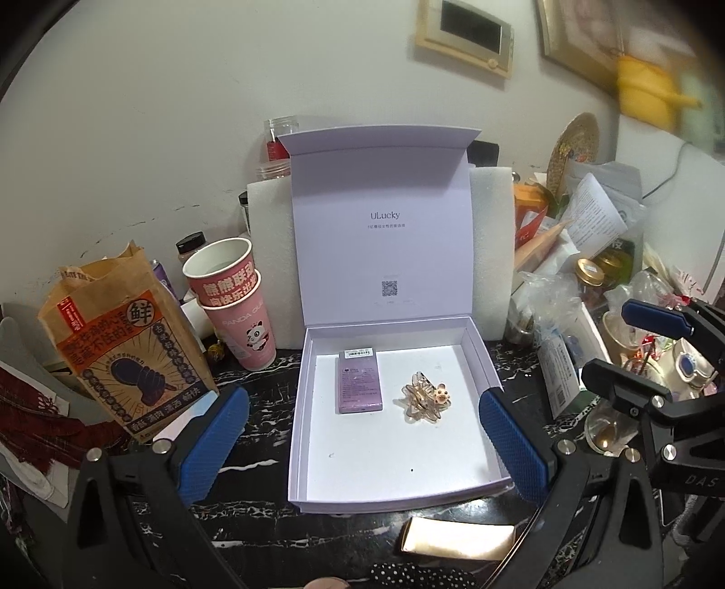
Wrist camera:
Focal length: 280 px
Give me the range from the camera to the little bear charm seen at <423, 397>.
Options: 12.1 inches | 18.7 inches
12.1 inches
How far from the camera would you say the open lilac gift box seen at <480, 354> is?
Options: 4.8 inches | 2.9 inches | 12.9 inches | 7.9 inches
12.9 inches
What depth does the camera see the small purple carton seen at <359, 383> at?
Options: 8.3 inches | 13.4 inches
13.4 inches
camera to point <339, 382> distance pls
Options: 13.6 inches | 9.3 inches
13.6 inches
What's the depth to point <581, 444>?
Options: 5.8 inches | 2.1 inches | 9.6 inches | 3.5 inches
9.6 inches
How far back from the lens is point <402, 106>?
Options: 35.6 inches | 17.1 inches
17.1 inches
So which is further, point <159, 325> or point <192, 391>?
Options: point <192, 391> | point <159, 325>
point <192, 391>
